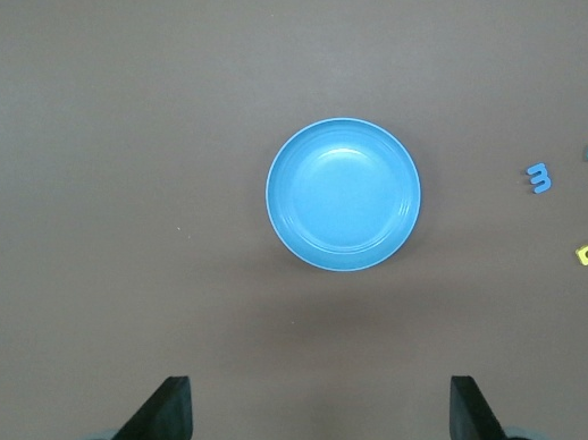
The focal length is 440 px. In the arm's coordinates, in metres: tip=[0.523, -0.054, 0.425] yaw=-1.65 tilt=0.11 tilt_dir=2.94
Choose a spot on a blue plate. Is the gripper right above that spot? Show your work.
Blue plate: at (342, 187)
Going straight down, the gripper lands at: (346, 203)
Offset right in the picture: about -0.005 m
Offset up in the picture: about 0.022 m
Picture right, in the arm's axes = (cos(yaw), sin(yaw)) = (cos(-1.65), sin(-1.65)) = (-0.079, -0.997)
Picture up, in the arm's axes = (-sin(yaw), cos(yaw)) = (0.997, -0.079)
Move = offset right * picture right + offset up * picture up = -0.005 * (-0.079, -0.997) + 0.022 * (0.997, -0.079) = (0.022, 0.003) m
Goal = tip + move = (0.523, -0.054) + (0.022, 0.003) = (0.545, -0.051) m
Distance to move = sqrt(0.022^2 + 0.003^2) = 0.022 m
Lined up (within 0.02 m)? 0.022 >= 0.02, so no
